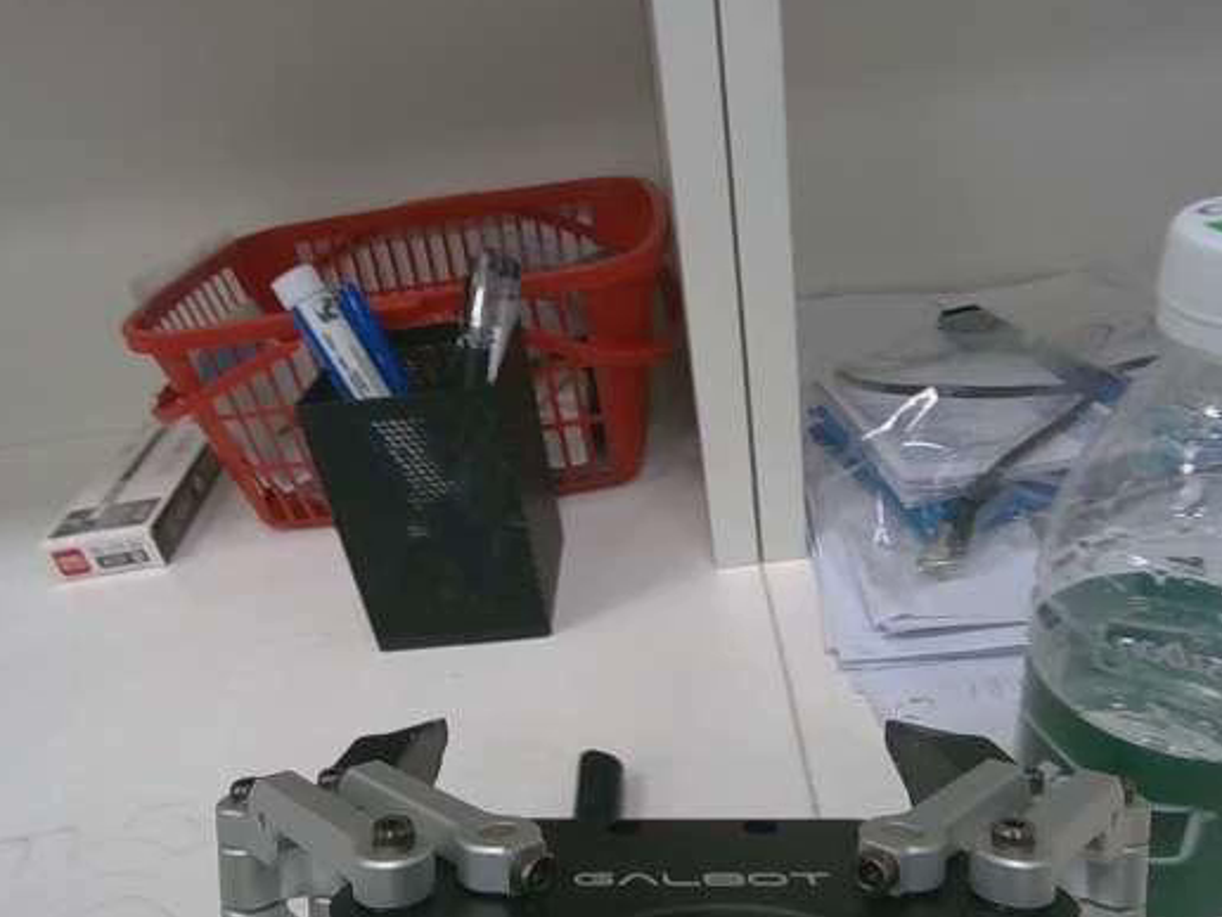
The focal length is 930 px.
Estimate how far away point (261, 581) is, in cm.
43.2
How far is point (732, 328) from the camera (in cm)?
33.3
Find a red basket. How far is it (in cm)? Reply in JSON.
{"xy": [590, 235], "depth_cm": 53.2}
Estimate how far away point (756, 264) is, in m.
0.320
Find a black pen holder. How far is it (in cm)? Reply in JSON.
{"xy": [436, 472], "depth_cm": 33.0}
